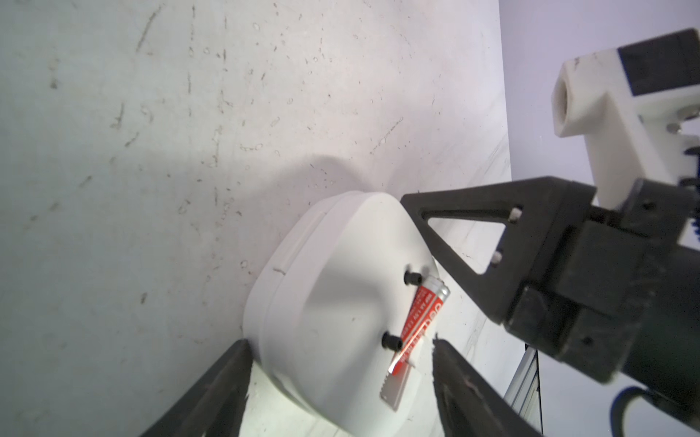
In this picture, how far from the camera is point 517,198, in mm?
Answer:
118 millimetres
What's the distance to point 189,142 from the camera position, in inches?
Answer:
3.7 inches
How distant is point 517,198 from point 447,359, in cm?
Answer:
7.9 centimetres
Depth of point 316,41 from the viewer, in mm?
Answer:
140 millimetres
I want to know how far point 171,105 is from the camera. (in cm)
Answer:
9.1 centimetres
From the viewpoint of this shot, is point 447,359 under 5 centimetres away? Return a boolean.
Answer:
false
